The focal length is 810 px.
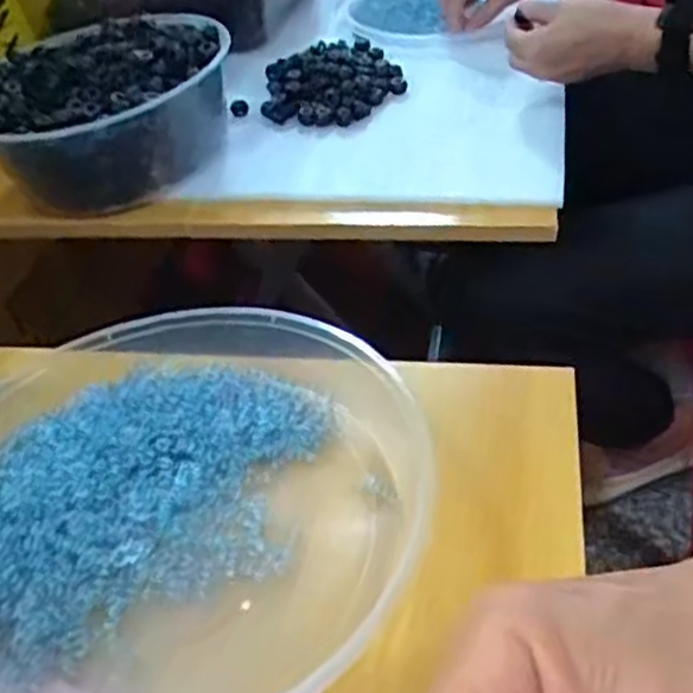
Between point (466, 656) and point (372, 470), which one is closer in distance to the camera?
point (466, 656)

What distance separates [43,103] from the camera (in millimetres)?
652

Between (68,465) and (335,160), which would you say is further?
(335,160)

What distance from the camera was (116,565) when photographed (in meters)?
0.358

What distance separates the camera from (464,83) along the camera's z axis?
759 millimetres

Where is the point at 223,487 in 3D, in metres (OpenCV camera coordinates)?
(-0.056, 0.064, 0.386)

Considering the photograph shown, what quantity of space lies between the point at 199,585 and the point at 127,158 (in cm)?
42.3

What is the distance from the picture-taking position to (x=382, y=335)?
937mm

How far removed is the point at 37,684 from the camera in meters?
0.324

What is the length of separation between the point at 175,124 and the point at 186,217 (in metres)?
0.078

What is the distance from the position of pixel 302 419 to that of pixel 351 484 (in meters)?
0.046

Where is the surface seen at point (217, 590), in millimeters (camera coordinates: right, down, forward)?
(-53, 100, 348)

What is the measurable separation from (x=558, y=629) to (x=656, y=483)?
0.832 m

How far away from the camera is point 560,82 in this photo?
0.706 m

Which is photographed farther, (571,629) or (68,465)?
(68,465)

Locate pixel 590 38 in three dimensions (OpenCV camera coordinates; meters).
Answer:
(0.197, -0.248, 0.629)

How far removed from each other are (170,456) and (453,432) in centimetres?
13.8

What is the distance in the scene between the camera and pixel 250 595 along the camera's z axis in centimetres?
34.4

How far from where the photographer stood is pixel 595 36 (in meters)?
0.628

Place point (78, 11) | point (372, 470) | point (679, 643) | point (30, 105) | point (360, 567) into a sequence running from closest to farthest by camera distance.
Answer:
point (679, 643) < point (360, 567) < point (372, 470) < point (30, 105) < point (78, 11)

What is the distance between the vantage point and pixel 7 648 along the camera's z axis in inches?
13.12

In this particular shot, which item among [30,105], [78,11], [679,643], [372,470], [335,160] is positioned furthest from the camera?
[78,11]

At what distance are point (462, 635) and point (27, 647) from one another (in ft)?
0.666
